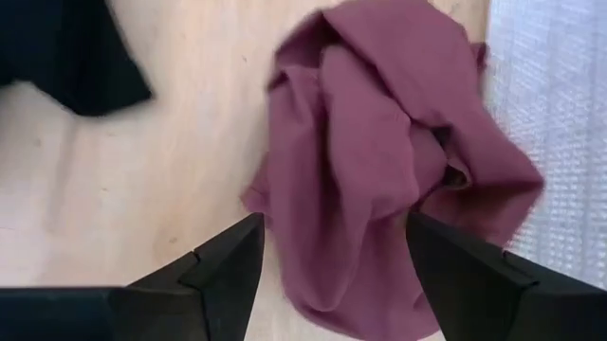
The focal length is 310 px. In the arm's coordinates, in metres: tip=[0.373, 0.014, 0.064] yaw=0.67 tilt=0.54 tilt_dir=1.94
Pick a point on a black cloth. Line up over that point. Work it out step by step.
Black cloth: at (64, 53)
Where the gripper would land: (322, 224)
Gap right in the picture ~ -0.113 m
Gap up in the picture ~ 0.073 m
Picture right, in the arm's axes = (cos(yaw), sin(yaw)) = (cos(0.67), sin(0.67)) = (0.784, 0.621)
Picture up, in the arm's axes = (-sin(yaw), cos(yaw)) = (-0.621, 0.784)
Move = gap right * picture right + gap up * picture up = -0.113 * (0.784, 0.621) + 0.073 * (-0.621, 0.784) = (-0.134, -0.013) m
New position = tip + move = (0.373, 0.014) + (-0.134, -0.013) = (0.239, 0.001) m
Distance to move = sqrt((-0.134)**2 + (-0.013)**2) = 0.135 m
Lined up before the move (within 0.02 m)? 0.135 >= 0.02, so no
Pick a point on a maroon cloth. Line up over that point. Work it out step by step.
Maroon cloth: at (391, 146)
Where the gripper would land: (322, 224)
Gap right in the picture ~ 0.027 m
Gap up in the picture ~ 0.032 m
Picture right, in the arm's axes = (cos(yaw), sin(yaw)) = (cos(0.67), sin(0.67)) = (0.784, 0.621)
Picture up, in the arm's axes = (-sin(yaw), cos(yaw)) = (-0.621, 0.784)
Move = gap right * picture right + gap up * picture up = 0.027 * (0.784, 0.621) + 0.032 * (-0.621, 0.784) = (0.001, 0.042) m
New position = tip + move = (0.373, 0.014) + (0.001, 0.042) = (0.374, 0.056) m
Distance to move = sqrt(0.001**2 + 0.042**2) = 0.042 m
Lined up before the move (within 0.02 m)? 0.042 >= 0.02, so no
